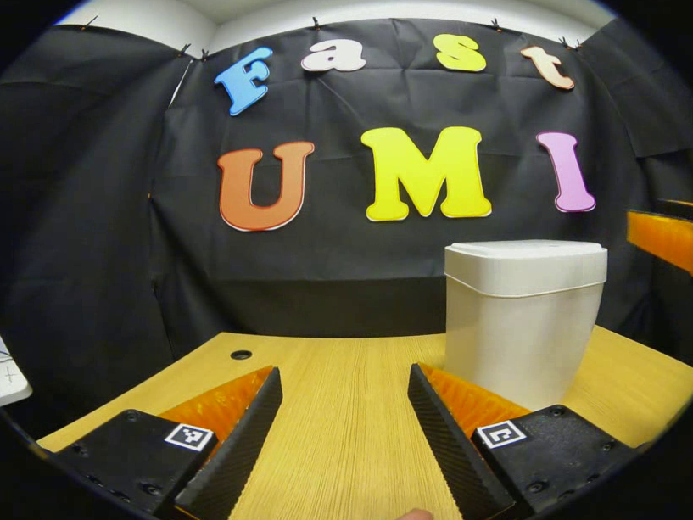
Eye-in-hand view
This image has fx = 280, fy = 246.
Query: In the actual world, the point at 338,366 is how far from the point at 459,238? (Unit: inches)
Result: Around 17.2 inches.
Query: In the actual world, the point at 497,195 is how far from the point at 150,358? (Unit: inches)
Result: Around 42.8 inches.
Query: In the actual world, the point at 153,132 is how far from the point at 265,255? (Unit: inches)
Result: Around 23.4 inches.
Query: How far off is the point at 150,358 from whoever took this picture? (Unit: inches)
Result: Around 23.1 inches.
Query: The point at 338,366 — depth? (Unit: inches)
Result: Around 19.5 inches.
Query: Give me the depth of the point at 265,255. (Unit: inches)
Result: Around 26.2 inches.
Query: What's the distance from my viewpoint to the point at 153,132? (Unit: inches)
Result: Around 23.5 inches.
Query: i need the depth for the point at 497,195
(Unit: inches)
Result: Around 23.9 inches.
